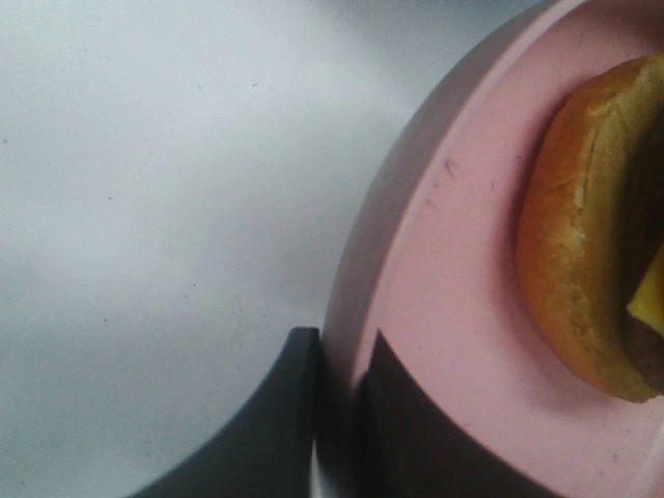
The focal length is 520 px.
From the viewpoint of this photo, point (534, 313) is 14.4 centimetres away.
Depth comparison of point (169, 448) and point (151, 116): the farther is point (169, 448).
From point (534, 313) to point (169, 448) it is 18.7 centimetres.
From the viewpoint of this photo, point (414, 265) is 12.8 centimetres away.
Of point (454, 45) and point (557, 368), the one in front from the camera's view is point (557, 368).
